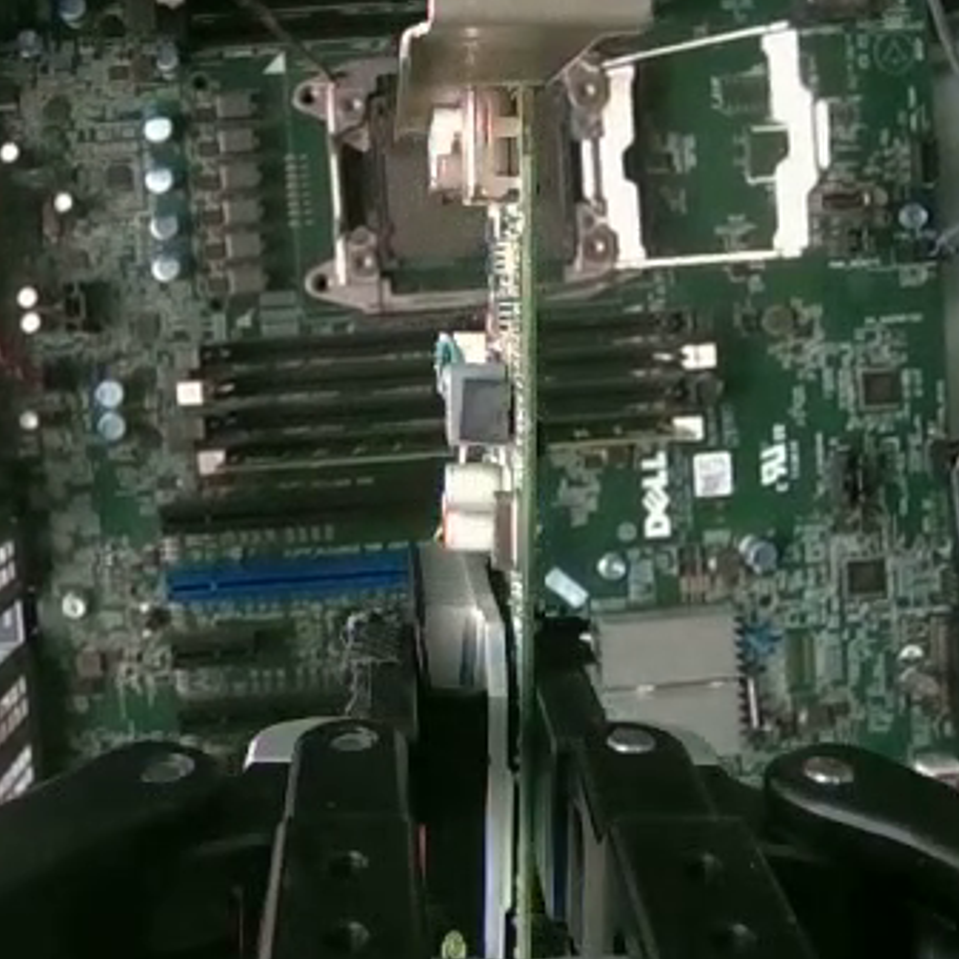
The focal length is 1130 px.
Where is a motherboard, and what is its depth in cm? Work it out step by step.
Position in the image: (241, 278)
Edges: (20, 348), (938, 307)
Size in pixels = sqrt((938 - 20)^2 + (348 - 307)^2) = 919 px
Physical size: about 27.9 cm
Distance = focal length * physical size / size in pixels = 1130 * 27.9 / 919 = 34.3 cm
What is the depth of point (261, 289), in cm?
33.5
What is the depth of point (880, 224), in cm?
34.1
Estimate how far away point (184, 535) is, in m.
0.334
